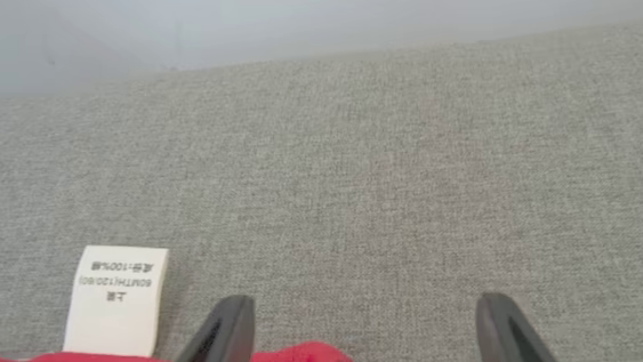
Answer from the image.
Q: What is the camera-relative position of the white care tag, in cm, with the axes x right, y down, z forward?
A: (-7.3, 0.7, 15.8)
